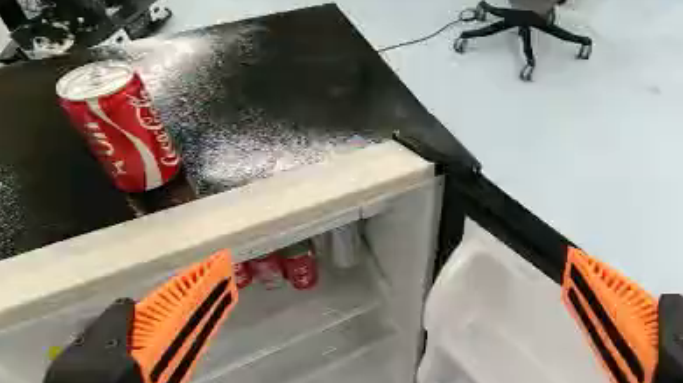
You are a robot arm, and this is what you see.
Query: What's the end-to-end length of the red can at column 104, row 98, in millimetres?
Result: 113 millimetres
